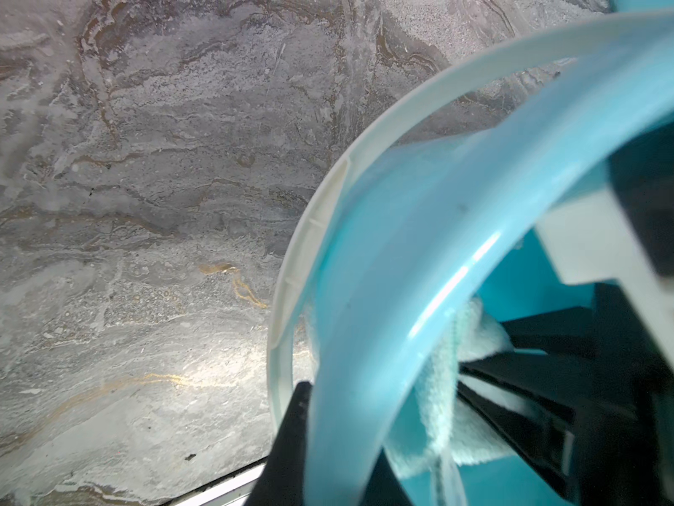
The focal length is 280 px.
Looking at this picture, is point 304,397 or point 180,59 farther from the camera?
point 180,59

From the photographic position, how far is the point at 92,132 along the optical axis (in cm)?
19.3

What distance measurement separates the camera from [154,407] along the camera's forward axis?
216mm

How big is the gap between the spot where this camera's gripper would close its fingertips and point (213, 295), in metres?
0.162

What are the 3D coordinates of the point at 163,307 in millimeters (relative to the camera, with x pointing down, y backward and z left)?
(39, -215, 133)

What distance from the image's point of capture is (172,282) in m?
0.216

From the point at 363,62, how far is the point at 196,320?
0.259 metres

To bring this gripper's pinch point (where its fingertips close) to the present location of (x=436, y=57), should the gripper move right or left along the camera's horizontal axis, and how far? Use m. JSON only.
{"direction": "right", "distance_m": 0.104}

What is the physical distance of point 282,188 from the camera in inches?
9.44

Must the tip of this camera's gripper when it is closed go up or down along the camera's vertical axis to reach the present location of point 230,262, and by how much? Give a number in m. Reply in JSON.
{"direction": "up", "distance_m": 0.040}

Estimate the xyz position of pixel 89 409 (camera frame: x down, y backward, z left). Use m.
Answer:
(0.105, -0.204, 0.178)

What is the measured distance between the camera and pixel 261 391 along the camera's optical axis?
0.789 ft

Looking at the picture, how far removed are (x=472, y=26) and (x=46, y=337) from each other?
0.463 meters

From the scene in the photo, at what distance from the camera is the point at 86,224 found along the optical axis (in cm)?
19.6

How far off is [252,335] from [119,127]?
0.176m

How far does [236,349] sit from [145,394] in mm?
70

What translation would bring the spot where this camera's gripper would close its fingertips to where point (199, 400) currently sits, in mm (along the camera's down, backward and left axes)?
(61, -129, 108)

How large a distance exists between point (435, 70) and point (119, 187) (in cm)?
30.6

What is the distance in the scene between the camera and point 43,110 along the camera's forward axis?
7.22 inches

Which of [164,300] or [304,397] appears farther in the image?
[164,300]

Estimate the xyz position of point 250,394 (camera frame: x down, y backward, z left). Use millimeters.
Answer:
(110, -238, 72)

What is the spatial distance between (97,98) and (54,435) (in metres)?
0.224

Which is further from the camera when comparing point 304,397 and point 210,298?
point 210,298

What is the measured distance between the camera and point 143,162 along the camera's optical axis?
20.5 centimetres

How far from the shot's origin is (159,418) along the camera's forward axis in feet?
0.714
